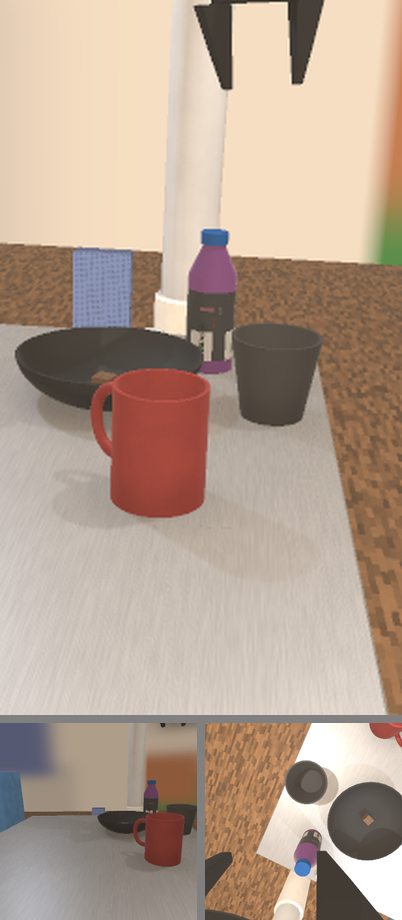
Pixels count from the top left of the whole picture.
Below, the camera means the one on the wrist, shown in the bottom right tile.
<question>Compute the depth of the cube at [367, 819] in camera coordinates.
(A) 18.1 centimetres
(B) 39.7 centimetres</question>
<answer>B</answer>
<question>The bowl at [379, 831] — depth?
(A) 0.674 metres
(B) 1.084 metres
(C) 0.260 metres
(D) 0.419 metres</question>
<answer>D</answer>
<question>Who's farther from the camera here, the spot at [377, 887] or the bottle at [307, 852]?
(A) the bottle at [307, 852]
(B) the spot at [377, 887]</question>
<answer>B</answer>
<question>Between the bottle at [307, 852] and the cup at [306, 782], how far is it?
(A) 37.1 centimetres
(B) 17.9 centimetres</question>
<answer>B</answer>
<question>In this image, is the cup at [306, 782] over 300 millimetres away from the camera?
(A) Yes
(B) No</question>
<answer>A</answer>
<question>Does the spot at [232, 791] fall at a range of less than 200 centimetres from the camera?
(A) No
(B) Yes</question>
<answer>B</answer>
